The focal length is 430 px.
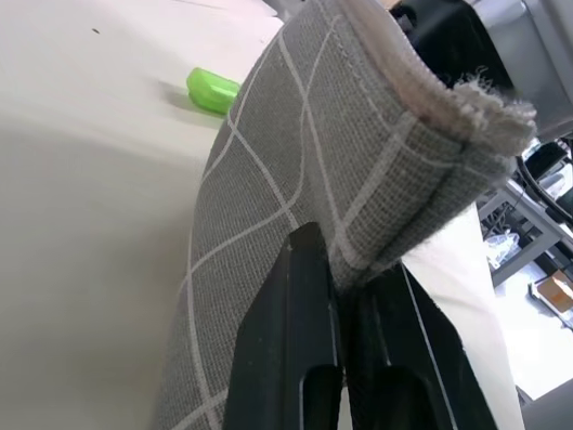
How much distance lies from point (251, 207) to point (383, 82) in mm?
64

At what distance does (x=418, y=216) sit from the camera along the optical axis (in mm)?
64

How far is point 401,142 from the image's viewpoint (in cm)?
6.1

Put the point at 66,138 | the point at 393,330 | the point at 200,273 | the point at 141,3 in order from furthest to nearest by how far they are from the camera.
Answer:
the point at 141,3
the point at 66,138
the point at 200,273
the point at 393,330

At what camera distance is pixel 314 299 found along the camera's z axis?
63 mm

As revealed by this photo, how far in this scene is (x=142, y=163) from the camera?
18.8 cm

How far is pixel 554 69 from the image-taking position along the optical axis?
110 millimetres

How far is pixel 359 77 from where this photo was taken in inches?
2.98

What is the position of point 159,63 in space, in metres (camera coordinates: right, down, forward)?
(-0.081, -0.097, 0.274)

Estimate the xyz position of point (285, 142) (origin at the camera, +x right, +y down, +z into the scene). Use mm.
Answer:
(0, -20, 120)

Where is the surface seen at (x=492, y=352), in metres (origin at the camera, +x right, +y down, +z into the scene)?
(0.137, 0.092, 0.281)

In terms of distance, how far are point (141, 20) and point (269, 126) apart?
0.229 metres

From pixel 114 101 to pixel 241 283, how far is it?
0.489ft

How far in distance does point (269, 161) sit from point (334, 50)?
0.139 feet

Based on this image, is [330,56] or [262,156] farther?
[262,156]

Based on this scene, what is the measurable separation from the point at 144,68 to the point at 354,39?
0.206 meters

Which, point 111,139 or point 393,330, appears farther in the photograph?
point 111,139

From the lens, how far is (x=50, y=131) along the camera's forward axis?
0.171 metres

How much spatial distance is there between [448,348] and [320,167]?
0.134ft

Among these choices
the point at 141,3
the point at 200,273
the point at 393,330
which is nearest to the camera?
the point at 393,330

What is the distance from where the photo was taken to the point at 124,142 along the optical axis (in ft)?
0.632

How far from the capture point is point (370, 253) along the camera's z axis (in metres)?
0.066

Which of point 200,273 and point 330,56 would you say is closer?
point 330,56
